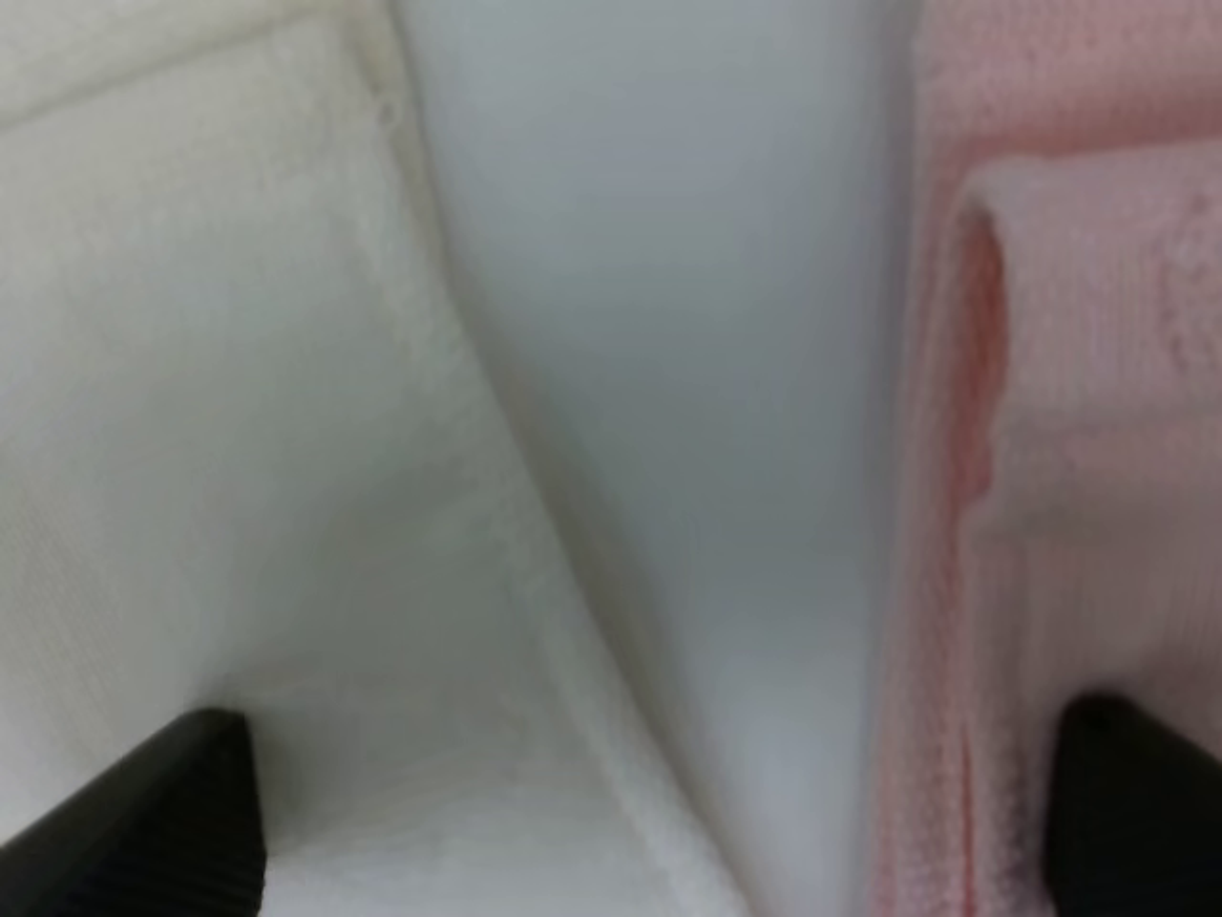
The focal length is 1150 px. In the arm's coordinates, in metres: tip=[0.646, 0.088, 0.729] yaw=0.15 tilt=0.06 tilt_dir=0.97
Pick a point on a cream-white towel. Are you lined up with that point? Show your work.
Cream-white towel: at (231, 440)
Where the gripper would land: (653, 749)
Gap right in the image ≈ -0.041 m
Gap up in the image ≈ 0.034 m
Image right, in the arm's axes = (cos(yaw), sin(yaw)) = (cos(0.15), sin(0.15)) = (0.989, 0.149)
Image up, in the arm's axes = (-sin(yaw), cos(yaw)) = (-0.149, 0.989)
Move = gap right × image right + gap up × image up = -0.041 × (0.989, 0.149) + 0.034 × (-0.149, 0.989) = (-0.046, 0.028) m
New position = tip + move = (0.646, 0.088) + (-0.046, 0.028) = (0.600, 0.116) m
Length of the move = √((-0.046)² + 0.028²) = 0.054 m
Lined up (within 0.02 m)? 0.054 ≥ 0.02, so no
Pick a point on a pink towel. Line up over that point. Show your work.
Pink towel: at (1070, 480)
Where the gripper would land: (653, 749)
Gap right in the image ≈ 0.035 m
Gap up in the image ≈ 0.034 m
Image right, in the arm's axes = (cos(yaw), sin(yaw)) = (cos(0.15), sin(0.15)) = (0.989, 0.149)
Image up, in the arm's axes = (-sin(yaw), cos(yaw)) = (-0.149, 0.989)
Move = gap right × image right + gap up × image up = 0.035 × (0.989, 0.149) + 0.034 × (-0.149, 0.989) = (0.030, 0.039) m
New position = tip + move = (0.646, 0.088) + (0.030, 0.039) = (0.676, 0.127) m
Length of the move = √(0.030² + 0.039²) = 0.049 m
Lined up to begin with (within 0.02 m)? 0.049 ≥ 0.02, so no
